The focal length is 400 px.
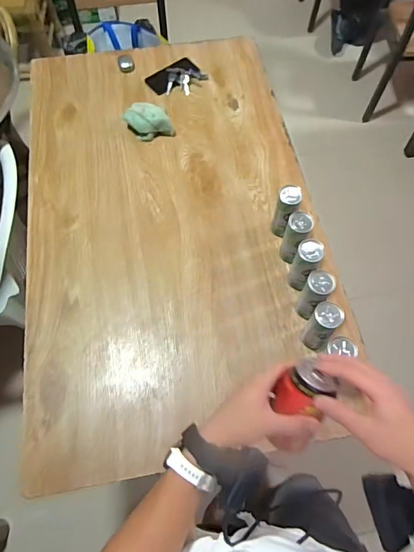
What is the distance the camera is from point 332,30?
7.346 feet

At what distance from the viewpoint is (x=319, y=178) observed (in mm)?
2161

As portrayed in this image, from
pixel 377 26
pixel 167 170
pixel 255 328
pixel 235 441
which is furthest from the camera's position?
pixel 377 26

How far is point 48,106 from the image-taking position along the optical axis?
3.669 ft

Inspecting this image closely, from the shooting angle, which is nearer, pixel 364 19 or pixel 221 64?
pixel 221 64

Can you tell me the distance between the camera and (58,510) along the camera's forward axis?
4.623 feet

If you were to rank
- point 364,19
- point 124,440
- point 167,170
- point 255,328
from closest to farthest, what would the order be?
point 124,440
point 255,328
point 167,170
point 364,19

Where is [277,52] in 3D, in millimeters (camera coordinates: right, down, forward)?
(400, -1268, 2268)

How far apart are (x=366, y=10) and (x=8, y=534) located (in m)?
2.906

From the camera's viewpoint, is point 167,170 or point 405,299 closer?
point 167,170

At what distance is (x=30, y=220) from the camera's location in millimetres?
967

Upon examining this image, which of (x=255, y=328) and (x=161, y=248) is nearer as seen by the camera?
(x=255, y=328)

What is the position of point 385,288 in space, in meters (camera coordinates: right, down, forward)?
(0.936, 0.064, 2.095)

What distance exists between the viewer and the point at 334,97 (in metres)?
2.328

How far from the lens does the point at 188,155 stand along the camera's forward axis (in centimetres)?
105.4

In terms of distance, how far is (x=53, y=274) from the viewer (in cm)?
90.6

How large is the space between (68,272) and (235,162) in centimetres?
50.3

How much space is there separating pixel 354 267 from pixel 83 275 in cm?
165.0

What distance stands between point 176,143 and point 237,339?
560mm

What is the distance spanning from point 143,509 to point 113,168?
82.8 cm

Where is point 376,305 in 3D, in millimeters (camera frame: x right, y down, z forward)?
(904, 155, 2127)

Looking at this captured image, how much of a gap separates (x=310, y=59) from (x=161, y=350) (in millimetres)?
2118

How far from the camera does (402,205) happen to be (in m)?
2.028
